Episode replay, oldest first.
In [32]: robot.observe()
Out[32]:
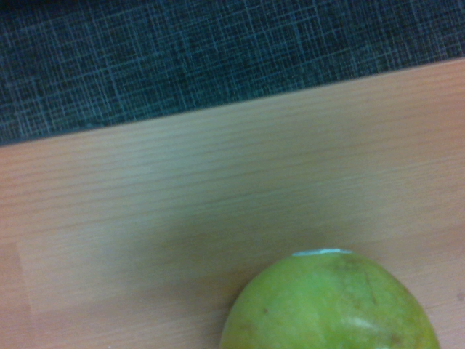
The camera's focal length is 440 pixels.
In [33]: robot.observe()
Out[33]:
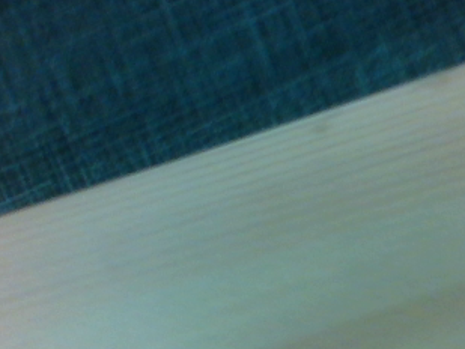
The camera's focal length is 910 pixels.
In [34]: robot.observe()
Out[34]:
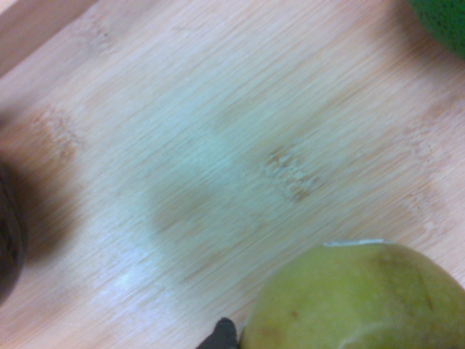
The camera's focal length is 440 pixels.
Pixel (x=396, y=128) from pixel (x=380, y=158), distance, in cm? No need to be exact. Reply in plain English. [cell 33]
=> Straight line: 1 centimeter.
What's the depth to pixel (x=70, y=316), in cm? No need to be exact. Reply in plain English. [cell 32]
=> 16 centimeters from the camera.
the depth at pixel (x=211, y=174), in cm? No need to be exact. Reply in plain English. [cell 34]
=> About 15 centimeters.
